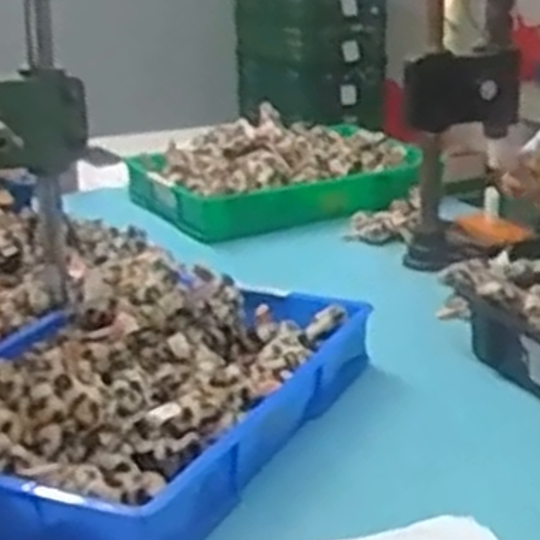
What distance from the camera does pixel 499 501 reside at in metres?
1.096

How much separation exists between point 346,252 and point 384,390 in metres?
0.527

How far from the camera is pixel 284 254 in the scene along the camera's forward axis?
6.226 feet

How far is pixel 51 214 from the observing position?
1.764 m

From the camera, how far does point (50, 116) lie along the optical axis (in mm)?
1426

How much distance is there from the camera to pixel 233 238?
6.478 feet

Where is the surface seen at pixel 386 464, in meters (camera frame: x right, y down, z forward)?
(0.129, 0.215, 1.174)

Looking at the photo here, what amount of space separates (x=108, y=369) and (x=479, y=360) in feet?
1.556

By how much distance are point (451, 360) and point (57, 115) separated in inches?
24.72

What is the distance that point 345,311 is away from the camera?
4.520 ft

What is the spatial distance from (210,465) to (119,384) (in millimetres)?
239

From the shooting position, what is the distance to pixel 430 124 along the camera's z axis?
1.747 m

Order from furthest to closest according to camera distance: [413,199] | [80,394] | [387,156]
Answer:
1. [387,156]
2. [413,199]
3. [80,394]

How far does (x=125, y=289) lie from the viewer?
1354 millimetres

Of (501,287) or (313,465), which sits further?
(501,287)

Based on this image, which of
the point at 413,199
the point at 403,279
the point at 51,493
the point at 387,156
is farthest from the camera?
the point at 387,156

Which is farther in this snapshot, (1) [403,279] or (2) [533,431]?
(1) [403,279]

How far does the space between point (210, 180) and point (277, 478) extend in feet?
3.285

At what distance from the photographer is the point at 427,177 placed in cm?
203.8

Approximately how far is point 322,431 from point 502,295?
0.303 m

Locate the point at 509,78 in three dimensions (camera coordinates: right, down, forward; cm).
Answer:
(38.5, -30.7, 168.2)

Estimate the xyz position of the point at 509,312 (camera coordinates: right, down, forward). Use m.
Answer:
(0.300, 0.053, 1.318)
